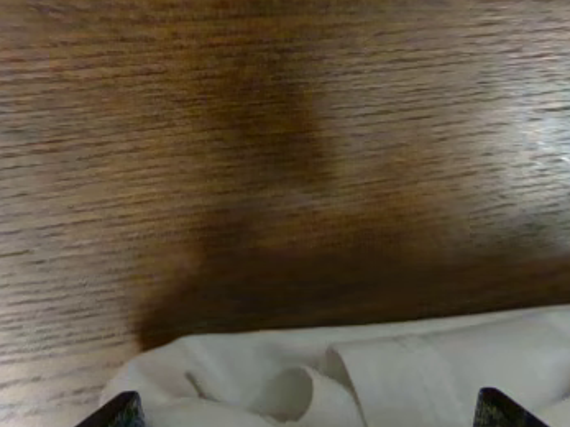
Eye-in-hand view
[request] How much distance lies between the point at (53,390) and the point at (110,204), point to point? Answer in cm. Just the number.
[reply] 5.3
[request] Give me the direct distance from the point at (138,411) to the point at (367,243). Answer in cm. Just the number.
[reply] 5.7
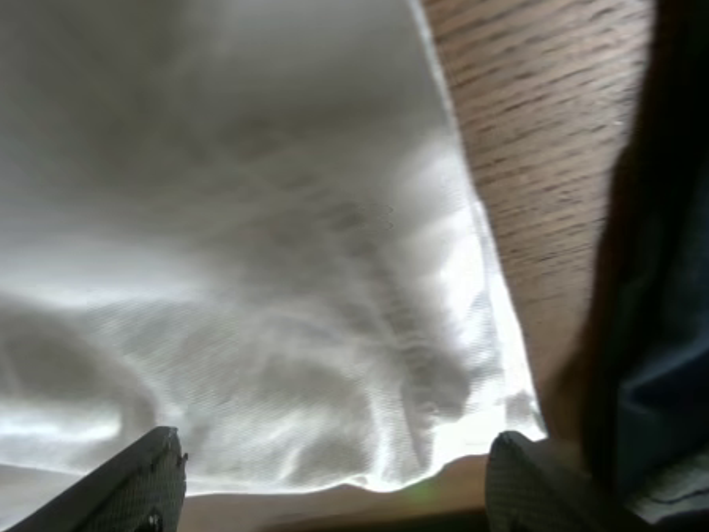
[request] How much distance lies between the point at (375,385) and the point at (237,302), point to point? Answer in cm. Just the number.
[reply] 4.3
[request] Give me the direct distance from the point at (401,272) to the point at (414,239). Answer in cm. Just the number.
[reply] 0.8
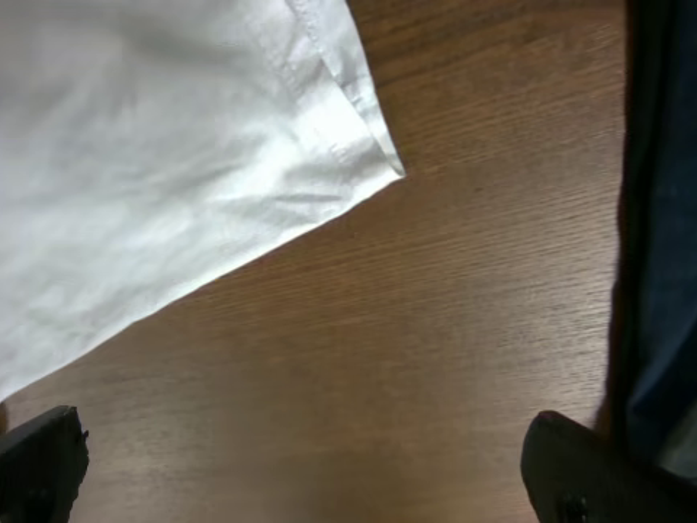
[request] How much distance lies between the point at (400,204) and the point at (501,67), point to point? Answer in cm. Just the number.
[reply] 7.0
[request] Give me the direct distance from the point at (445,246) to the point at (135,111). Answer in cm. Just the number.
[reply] 16.2
